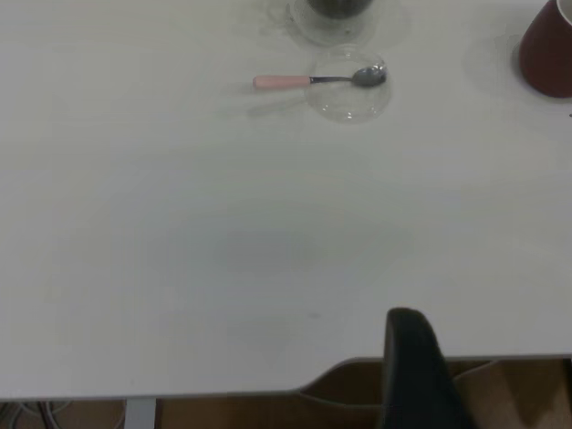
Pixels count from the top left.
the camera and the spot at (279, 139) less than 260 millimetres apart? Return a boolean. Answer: false
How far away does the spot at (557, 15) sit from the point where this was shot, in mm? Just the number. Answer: 513
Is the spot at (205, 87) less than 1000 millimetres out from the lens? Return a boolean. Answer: true
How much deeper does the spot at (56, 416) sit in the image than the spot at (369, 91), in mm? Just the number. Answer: 490
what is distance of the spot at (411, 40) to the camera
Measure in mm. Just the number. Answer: 608
